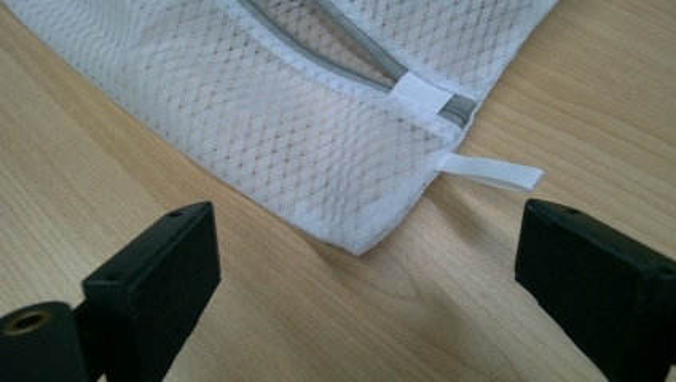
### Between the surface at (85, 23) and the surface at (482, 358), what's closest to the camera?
surface at (482, 358)

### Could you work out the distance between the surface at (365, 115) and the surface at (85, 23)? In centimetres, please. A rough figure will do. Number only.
15

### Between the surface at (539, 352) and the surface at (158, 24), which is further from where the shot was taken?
surface at (158, 24)

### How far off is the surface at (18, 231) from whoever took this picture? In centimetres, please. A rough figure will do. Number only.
13

